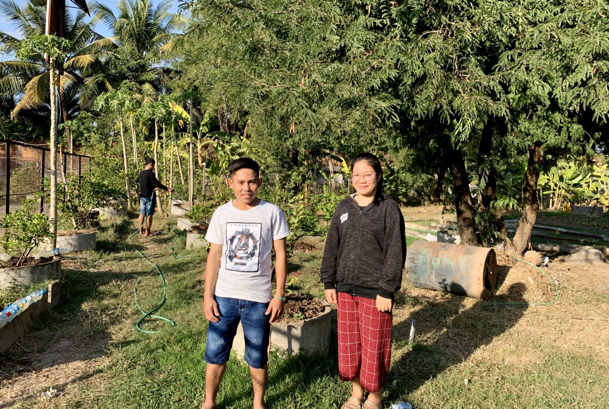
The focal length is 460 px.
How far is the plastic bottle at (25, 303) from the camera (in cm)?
477.5
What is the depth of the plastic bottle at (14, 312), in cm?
444.5
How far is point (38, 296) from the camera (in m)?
5.074
